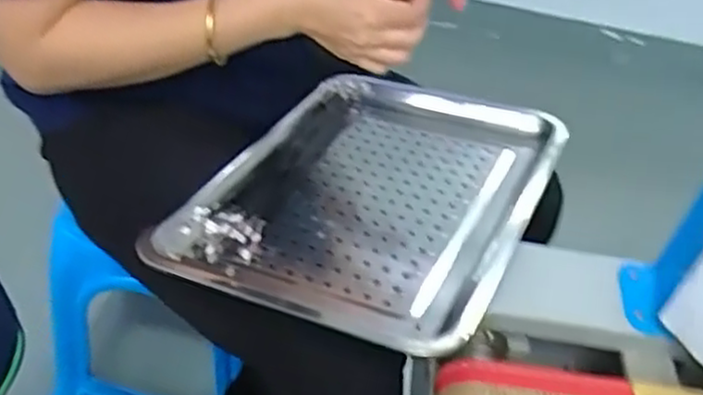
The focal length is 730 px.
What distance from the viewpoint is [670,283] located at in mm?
607

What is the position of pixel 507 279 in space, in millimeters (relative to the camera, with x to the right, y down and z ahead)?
(150, 79, 702)

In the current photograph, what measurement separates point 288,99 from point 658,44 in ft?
5.04

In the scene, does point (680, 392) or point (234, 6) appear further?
point (234, 6)

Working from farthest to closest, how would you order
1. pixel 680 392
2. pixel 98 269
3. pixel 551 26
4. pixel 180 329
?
pixel 551 26, pixel 180 329, pixel 98 269, pixel 680 392

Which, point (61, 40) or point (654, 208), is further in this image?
point (654, 208)

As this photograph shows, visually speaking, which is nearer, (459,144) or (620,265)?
(620,265)

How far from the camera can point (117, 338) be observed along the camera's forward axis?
1.32 metres

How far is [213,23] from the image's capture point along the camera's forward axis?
2.174 feet

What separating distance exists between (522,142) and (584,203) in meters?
1.68

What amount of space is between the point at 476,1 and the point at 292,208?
148.8 cm

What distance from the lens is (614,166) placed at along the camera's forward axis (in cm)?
230.8

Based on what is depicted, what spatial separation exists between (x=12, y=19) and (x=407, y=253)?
388mm

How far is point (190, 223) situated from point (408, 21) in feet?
0.87

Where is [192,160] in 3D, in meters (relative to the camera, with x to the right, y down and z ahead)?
(-0.164, -0.038, 0.760)

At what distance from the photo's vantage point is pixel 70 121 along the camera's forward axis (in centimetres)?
77.1

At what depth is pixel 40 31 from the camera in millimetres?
621

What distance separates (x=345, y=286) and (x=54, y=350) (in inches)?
20.86

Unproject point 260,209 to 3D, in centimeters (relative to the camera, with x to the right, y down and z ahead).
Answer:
(-8.6, 1.1, 69.0)

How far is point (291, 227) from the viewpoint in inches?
27.01

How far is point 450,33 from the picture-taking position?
2.16m

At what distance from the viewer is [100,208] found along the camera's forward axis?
816 mm

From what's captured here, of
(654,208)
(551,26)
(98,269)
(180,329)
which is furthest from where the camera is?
(654,208)
